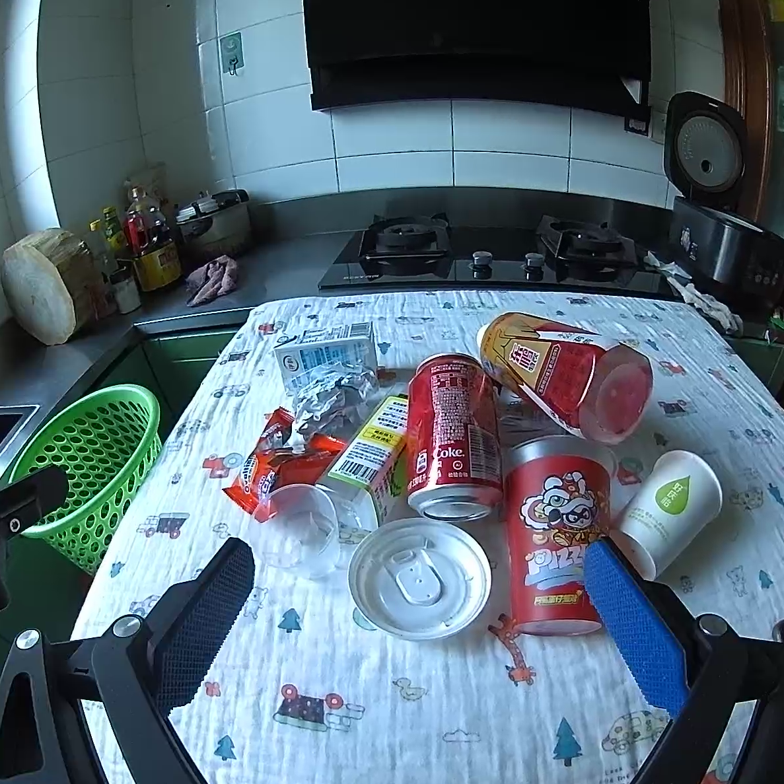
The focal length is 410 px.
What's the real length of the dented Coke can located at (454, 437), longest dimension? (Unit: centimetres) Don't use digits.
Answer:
twelve centimetres
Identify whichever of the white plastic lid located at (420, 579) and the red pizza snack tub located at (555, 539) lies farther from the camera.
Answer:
the white plastic lid
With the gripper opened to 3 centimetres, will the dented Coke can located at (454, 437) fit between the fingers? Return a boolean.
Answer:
false
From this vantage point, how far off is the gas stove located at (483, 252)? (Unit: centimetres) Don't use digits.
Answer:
seventy-five centimetres
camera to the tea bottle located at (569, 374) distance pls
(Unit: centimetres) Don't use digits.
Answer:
twenty-three centimetres
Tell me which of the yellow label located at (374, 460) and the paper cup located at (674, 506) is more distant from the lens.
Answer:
the yellow label
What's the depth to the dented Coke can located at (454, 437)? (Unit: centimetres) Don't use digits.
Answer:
twenty-six centimetres
